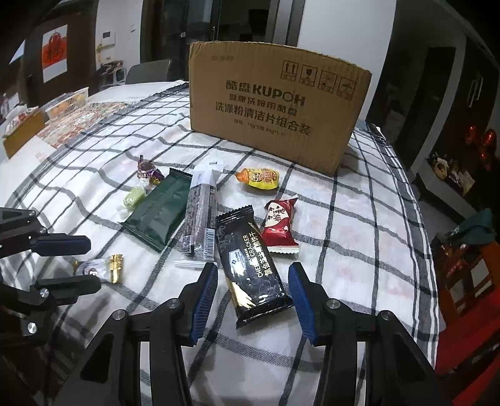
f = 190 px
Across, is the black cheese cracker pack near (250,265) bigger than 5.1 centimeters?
no
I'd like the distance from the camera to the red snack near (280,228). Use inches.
6 inches or so.
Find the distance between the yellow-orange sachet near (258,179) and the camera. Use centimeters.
Roughly 20 centimeters from the viewpoint.
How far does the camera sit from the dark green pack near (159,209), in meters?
The dark green pack near (159,209) sits about 0.16 meters away.
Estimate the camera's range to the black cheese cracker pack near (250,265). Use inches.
Approximately 5 inches.
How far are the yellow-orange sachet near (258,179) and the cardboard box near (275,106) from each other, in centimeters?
My estimate is 10 centimeters.
